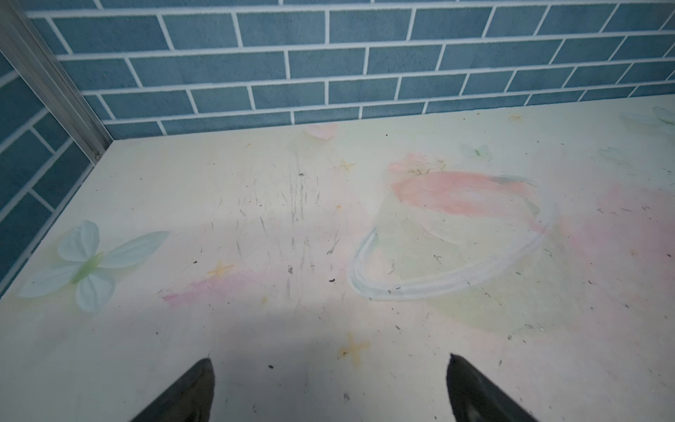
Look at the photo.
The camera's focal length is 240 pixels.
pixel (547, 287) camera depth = 21.0 cm.
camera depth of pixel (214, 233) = 24.3 cm.
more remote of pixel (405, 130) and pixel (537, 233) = Pixel (405, 130).
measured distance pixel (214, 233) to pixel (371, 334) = 17.6 cm.
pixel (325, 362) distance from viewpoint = 17.1 cm.
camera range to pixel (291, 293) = 20.3 cm.
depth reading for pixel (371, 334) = 18.3 cm.
